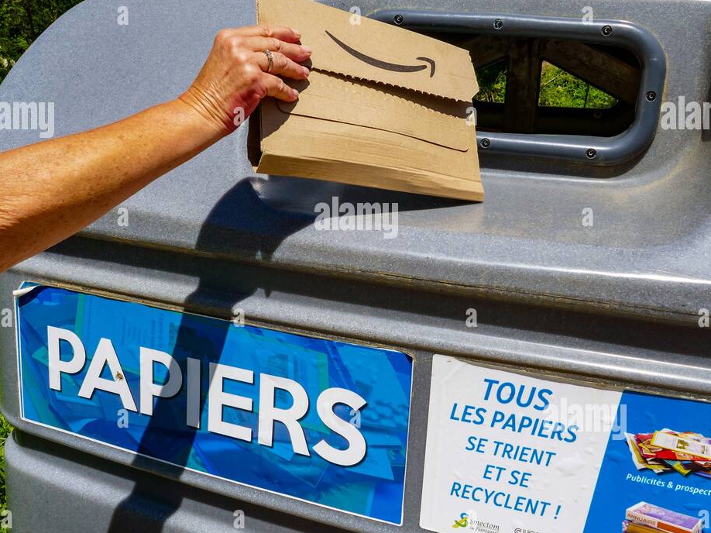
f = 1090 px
The depth of the brown cardboard packaging @ (369, 105) is 115.5 cm.
The distance from the blue papiers sign @ (218, 397) to the spot at pixel (124, 285) is 16.2 cm.
The distance from the spot at pixel (561, 149) to the brown cardboard packaging @ (369, 105) is 24.4 cm.
The actual distance between the spot at pixel (636, 16) and the spot at pixel (369, 486) is close to 59.0 cm.
In camera coordinates, the spot at pixel (124, 285) has a depth of 118.5 cm.
